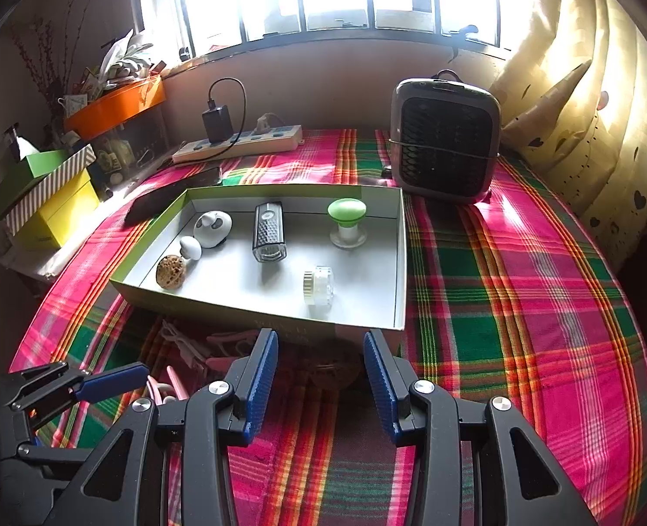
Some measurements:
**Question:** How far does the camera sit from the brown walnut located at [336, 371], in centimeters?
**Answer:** approx. 13.5 cm

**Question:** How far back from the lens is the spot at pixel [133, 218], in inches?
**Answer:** approx. 12.0 in

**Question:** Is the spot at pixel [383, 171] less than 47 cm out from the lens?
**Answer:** yes

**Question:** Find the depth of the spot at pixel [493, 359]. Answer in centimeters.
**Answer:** approx. 14.5 cm

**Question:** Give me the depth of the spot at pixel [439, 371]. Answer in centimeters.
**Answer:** approx. 14.7 cm

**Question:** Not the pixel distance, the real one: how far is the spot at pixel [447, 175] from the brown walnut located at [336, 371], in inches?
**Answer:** approx. 8.7 in

